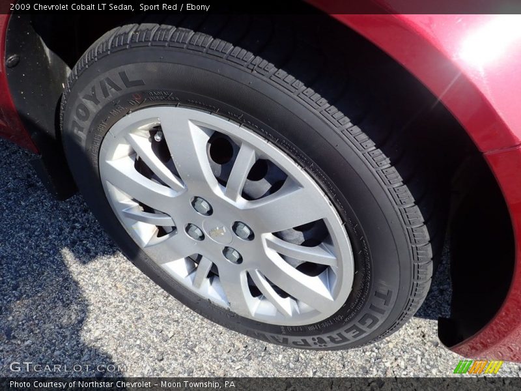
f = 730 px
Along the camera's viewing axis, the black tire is 915 millimeters out.
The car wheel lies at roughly 1042 millimeters from the camera.
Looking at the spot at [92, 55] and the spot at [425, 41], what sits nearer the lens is the spot at [425, 41].
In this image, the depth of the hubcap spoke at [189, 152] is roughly 1000 millimeters.
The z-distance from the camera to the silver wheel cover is 1043 millimeters.
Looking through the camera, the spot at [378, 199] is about 919 millimeters away.
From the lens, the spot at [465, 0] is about 791 millimeters away.
